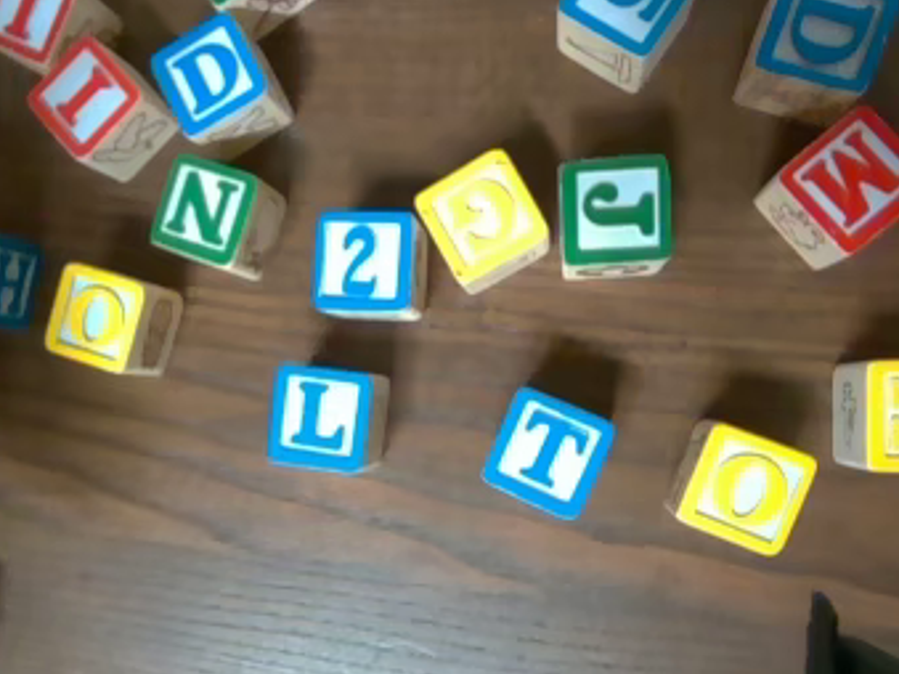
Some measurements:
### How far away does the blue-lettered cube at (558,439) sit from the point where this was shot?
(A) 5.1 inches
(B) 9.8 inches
(B)

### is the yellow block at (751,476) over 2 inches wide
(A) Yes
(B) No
(B)

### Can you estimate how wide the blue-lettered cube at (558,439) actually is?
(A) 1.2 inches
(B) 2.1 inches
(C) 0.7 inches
(A)

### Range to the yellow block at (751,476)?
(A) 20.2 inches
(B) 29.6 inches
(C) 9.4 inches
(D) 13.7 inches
(C)

